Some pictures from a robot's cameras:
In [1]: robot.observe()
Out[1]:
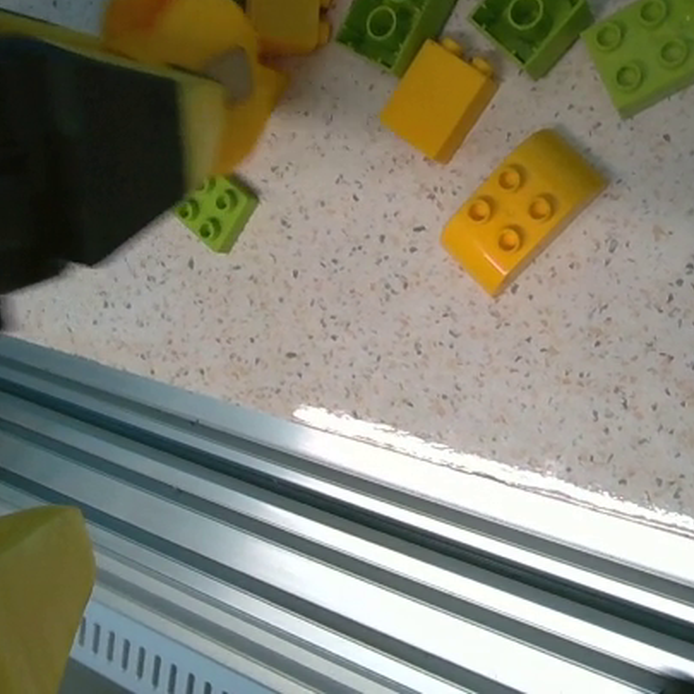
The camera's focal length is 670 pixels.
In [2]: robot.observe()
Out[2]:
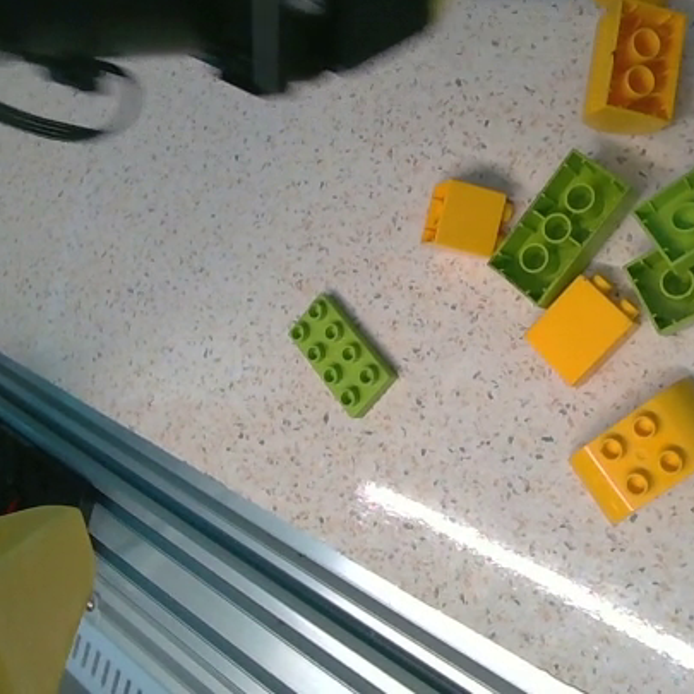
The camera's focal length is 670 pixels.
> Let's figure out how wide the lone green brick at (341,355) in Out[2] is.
3.4 cm
